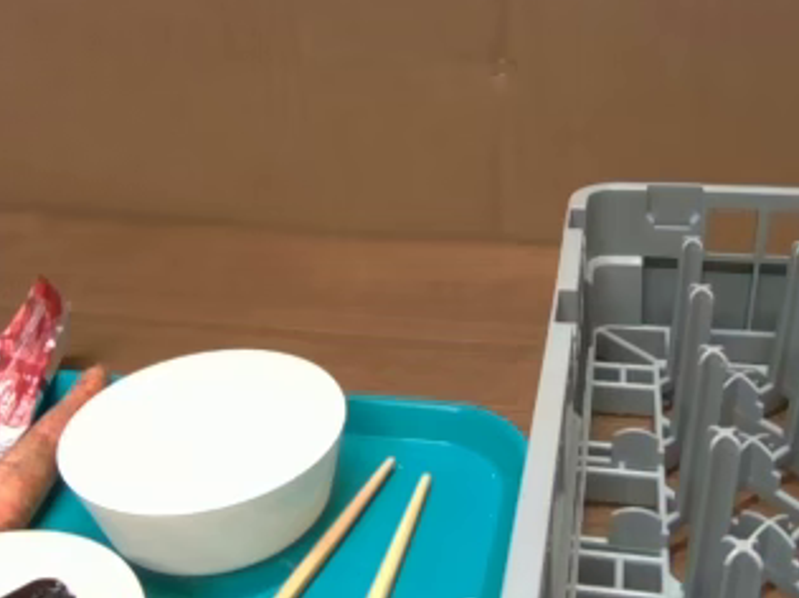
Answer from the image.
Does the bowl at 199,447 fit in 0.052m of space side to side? No.
